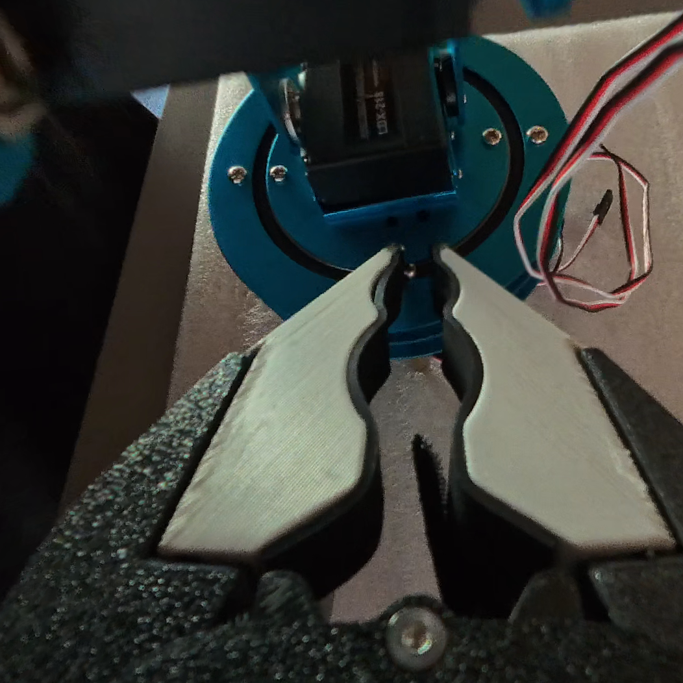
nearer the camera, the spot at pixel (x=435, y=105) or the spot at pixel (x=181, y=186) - The spot at pixel (x=435, y=105).
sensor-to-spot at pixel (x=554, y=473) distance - 7.0cm.
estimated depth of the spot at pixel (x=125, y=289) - 27.2cm.
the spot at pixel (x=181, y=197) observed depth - 28.2cm.
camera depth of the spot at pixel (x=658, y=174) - 21.3cm.
